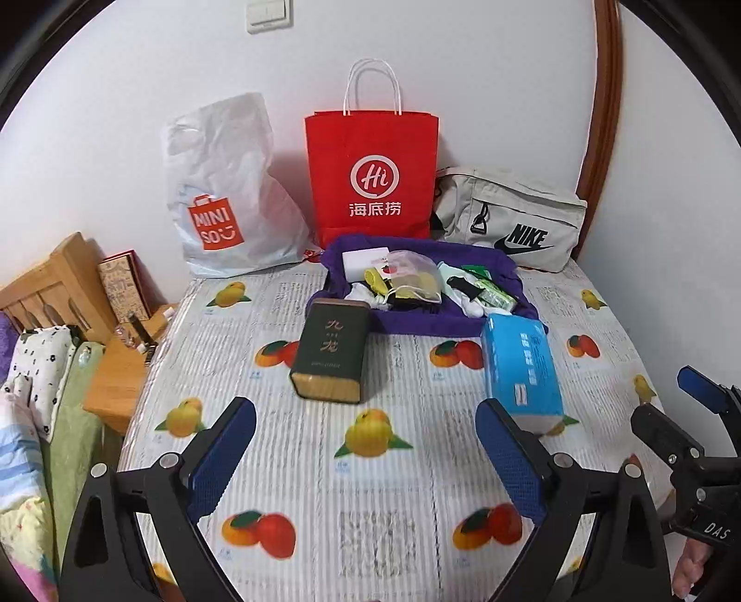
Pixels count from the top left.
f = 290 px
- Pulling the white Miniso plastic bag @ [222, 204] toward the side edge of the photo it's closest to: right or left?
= left
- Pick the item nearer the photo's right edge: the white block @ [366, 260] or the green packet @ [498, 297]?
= the green packet
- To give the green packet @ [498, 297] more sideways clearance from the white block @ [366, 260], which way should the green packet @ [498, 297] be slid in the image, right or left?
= right
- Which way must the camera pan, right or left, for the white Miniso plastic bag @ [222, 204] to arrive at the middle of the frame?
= left
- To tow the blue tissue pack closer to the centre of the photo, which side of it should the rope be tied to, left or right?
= left
